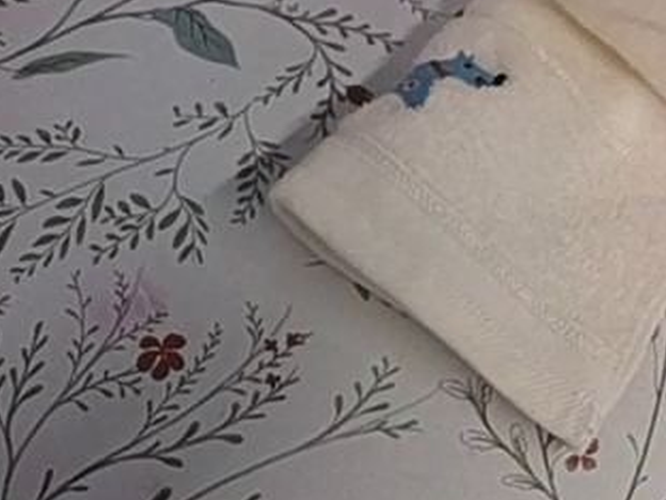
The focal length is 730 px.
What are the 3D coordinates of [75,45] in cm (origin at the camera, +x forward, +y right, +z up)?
(24.1, -9.1, 7.2)

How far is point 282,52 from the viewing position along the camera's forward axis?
0.247 meters

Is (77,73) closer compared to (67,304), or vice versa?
(67,304)

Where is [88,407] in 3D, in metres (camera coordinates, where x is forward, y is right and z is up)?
(0.197, -0.070, -0.045)

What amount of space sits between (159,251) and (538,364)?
0.118 metres

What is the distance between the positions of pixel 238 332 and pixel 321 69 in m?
0.096

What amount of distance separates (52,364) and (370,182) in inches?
4.20

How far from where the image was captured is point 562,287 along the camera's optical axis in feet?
0.708

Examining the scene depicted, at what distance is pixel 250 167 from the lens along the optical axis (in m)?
0.229

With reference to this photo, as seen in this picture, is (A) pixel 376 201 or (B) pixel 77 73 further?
(B) pixel 77 73

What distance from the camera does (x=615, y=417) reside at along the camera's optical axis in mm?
210

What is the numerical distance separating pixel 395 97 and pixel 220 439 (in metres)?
0.113

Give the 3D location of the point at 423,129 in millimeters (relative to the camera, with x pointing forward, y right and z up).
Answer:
(210, 27, 35)

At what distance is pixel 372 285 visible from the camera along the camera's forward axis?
0.202 metres

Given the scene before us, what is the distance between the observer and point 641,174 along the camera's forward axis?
0.236 metres

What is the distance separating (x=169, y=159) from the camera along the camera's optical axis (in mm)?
228

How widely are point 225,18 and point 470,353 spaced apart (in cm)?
14.5

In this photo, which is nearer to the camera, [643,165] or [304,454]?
[304,454]

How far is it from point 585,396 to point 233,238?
11.5 cm

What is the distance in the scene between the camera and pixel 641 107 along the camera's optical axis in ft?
0.791

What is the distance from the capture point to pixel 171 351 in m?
0.206
